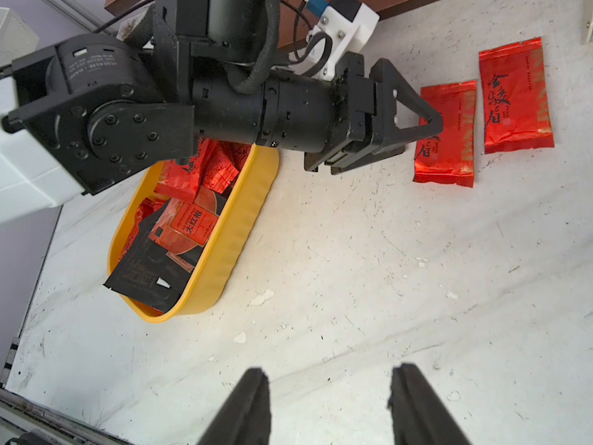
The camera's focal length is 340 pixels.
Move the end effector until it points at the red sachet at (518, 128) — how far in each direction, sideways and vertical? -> Right: 6.6 inches; up: 0.0 inches
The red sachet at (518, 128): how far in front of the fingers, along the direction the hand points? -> 9.1 inches
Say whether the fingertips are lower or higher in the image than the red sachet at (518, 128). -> Lower
